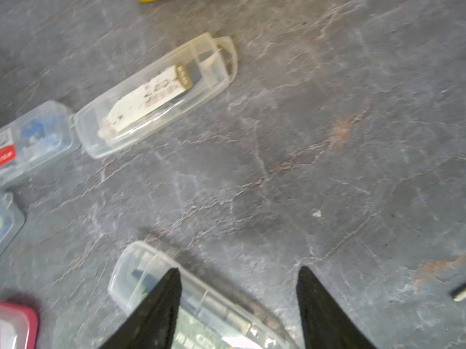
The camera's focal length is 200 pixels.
Across and up/down, how far is the labelled case at (x=206, y=55) from where the TCP is pointing in meters? -> 0.023 m to the left and 0.094 m up
Tell me the distance from the viewpoint to the labelled case at (x=206, y=55). (Unit: meters) -> Roughly 0.153 m
